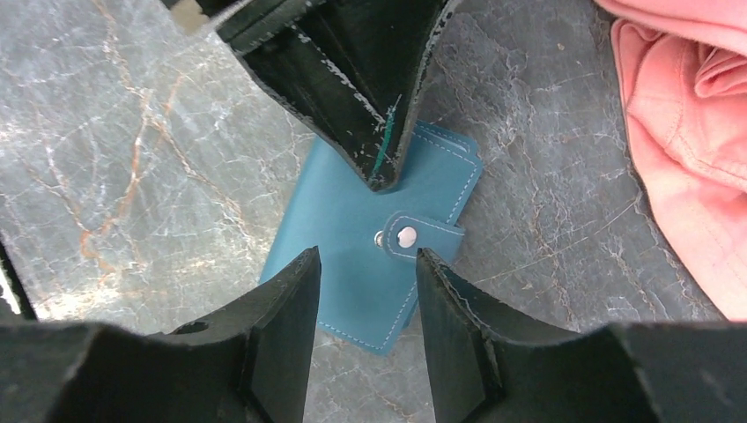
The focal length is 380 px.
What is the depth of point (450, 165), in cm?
17.3
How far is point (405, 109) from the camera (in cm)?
13.4
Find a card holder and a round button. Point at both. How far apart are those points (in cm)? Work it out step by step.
Card holder: at (369, 228), depth ≈ 17.4 cm
Round button: at (408, 233), depth ≈ 17.2 cm
Gap across the image ≈ 1.8 cm
Depth gap = 17.4 − 17.2 = 0.2 cm
Distance = √(gap across the image² + depth gap²) = √(1.8² + 0.2²) = 1.8 cm
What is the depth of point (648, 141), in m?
0.18
